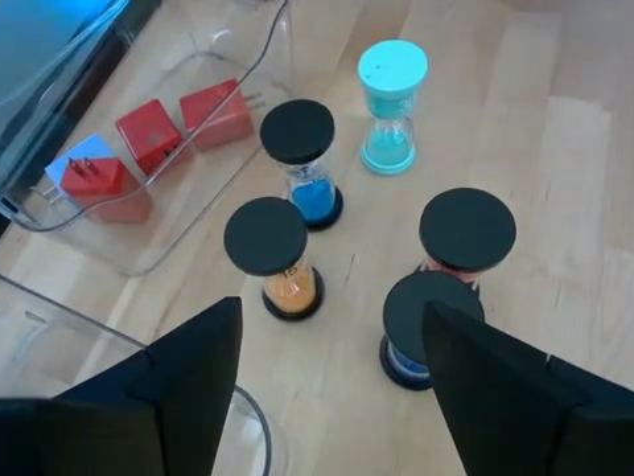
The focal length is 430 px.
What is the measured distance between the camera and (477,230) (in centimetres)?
22.1

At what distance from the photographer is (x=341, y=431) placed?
276 mm

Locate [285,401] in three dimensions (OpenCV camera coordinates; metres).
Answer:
(-0.021, 0.111, 0.288)

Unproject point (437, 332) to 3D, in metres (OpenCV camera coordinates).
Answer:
(0.027, 0.021, 0.097)

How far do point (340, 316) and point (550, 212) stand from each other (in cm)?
17.5

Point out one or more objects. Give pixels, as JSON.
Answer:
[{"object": "clear plastic tray", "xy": [148, 198]}]

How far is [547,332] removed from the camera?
0.290 m

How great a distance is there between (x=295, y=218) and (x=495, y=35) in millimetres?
311

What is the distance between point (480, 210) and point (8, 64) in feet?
7.566

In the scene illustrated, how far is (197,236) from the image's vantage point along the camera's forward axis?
352mm

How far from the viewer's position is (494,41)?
0.409 metres

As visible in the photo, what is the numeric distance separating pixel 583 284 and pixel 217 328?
0.297 m

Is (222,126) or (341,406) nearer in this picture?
(341,406)

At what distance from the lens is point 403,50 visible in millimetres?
284

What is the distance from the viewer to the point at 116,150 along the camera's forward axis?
40.3 centimetres

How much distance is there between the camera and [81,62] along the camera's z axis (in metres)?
0.437

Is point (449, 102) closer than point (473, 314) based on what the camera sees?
No
